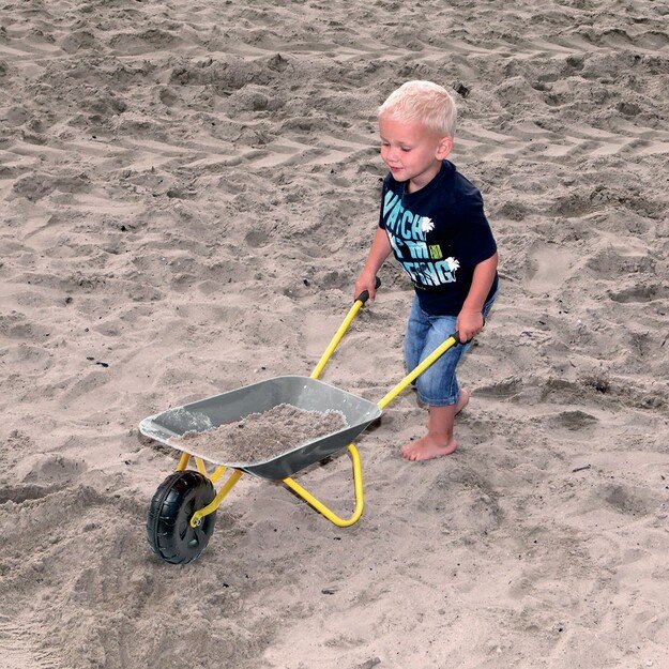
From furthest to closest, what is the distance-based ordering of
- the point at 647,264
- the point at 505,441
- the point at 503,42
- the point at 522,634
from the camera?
the point at 503,42 > the point at 647,264 > the point at 505,441 > the point at 522,634

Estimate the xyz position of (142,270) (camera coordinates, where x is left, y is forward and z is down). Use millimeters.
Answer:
(889, 4770, -298)

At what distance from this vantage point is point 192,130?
6.13 meters

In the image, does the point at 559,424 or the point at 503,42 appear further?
the point at 503,42

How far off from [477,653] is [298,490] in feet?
2.35

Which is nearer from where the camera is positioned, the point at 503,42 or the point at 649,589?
the point at 649,589

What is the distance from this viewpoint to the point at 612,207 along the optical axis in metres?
5.45

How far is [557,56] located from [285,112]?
2.16 meters

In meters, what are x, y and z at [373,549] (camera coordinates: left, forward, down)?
(-0.12, 3.19, 0.67)

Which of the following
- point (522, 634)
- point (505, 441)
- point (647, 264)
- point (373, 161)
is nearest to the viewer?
point (522, 634)

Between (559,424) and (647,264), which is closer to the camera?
(559,424)

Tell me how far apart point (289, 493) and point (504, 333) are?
1369 millimetres

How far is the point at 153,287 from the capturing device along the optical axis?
464 cm

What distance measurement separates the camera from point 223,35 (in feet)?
23.5

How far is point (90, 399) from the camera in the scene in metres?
3.90

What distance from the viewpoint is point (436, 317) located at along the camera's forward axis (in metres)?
3.58

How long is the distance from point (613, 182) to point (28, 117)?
3430mm

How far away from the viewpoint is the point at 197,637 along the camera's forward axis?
9.00ft

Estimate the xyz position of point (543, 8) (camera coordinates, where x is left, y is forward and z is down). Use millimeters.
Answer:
(-1668, 8211, -2609)

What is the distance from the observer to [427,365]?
10.6 feet

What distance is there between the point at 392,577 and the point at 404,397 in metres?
1.13

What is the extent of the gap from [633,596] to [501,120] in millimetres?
4092

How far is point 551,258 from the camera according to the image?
500cm
